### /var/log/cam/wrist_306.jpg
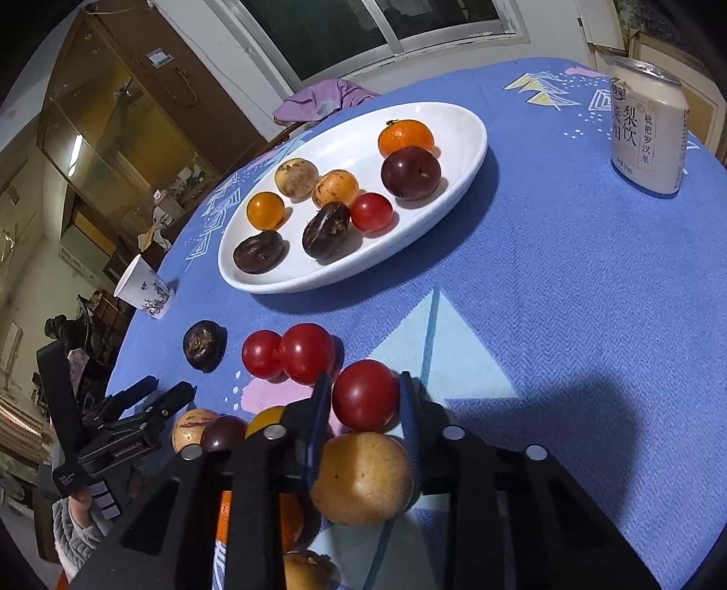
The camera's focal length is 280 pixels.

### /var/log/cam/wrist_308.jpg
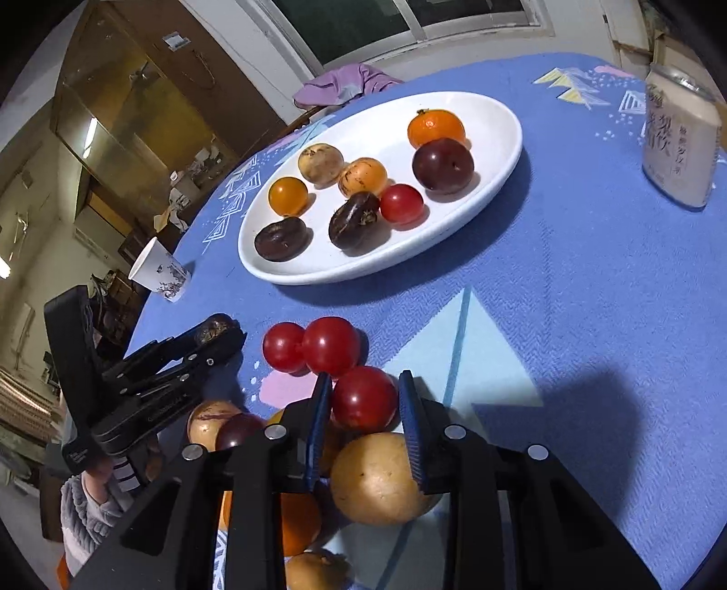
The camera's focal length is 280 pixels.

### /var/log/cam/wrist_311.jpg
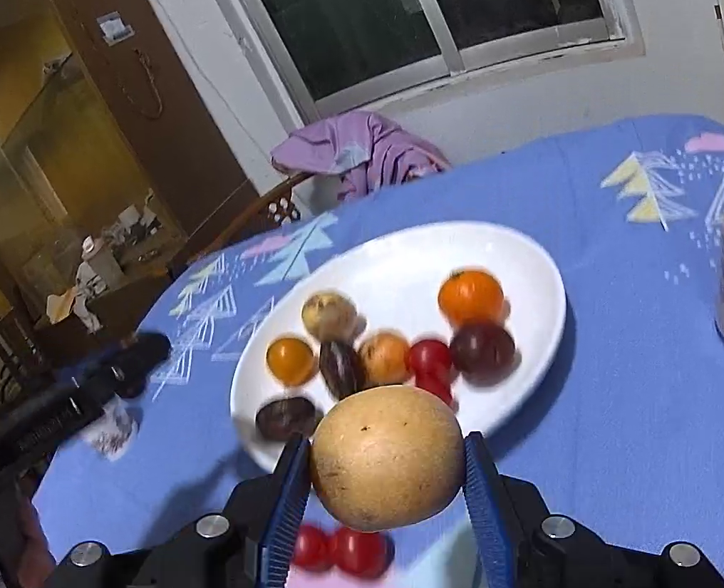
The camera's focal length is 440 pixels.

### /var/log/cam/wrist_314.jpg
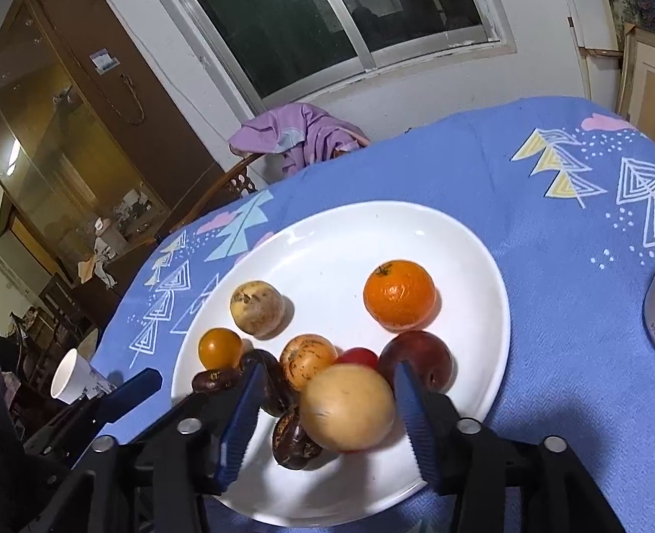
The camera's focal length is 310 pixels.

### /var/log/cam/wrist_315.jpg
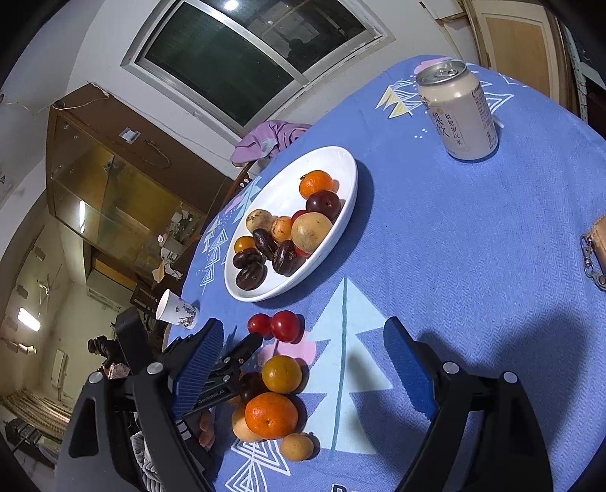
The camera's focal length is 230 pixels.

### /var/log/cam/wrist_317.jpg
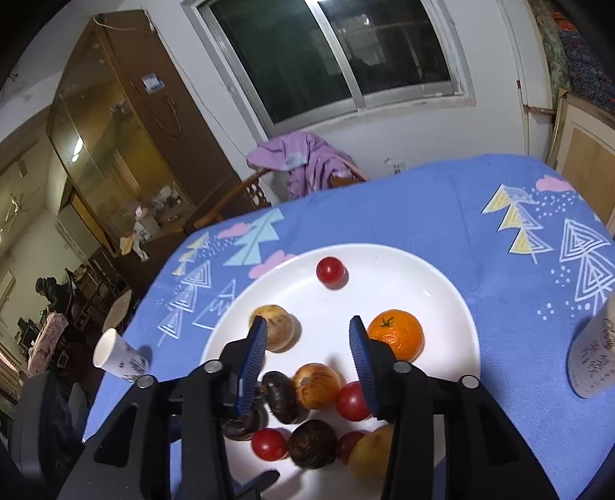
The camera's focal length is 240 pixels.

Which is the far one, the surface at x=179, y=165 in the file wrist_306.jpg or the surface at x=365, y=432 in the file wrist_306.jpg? surface at x=179, y=165 in the file wrist_306.jpg
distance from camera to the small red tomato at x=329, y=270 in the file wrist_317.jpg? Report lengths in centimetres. 24.7
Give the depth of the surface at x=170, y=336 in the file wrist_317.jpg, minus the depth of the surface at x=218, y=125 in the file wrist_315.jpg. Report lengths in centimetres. -93.9
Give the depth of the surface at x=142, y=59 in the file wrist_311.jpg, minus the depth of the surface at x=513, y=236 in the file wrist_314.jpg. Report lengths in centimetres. 90.6
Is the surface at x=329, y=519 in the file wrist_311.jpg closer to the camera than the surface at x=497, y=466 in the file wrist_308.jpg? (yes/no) no
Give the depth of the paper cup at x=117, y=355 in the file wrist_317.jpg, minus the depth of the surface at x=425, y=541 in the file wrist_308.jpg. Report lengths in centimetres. 15.5
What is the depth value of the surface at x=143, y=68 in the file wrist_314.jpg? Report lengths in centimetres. 97.2
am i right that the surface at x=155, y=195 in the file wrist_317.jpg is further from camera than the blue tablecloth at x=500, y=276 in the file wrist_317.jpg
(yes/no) yes
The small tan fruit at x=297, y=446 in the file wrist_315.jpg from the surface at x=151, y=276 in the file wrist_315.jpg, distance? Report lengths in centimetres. 223.3
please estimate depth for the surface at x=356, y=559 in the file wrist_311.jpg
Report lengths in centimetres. 19.0
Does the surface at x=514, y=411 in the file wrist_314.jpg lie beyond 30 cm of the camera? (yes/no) no
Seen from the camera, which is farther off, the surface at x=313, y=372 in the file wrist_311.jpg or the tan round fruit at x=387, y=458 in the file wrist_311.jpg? surface at x=313, y=372 in the file wrist_311.jpg
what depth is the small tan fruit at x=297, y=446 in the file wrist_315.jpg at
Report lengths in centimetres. 14.4
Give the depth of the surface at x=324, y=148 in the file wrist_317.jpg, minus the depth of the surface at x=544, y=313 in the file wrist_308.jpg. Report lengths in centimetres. 74.0
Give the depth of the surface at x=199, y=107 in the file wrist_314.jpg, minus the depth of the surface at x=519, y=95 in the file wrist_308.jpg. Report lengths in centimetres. 96.4
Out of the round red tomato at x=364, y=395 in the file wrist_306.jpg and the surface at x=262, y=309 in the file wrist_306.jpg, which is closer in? round red tomato at x=364, y=395 in the file wrist_306.jpg
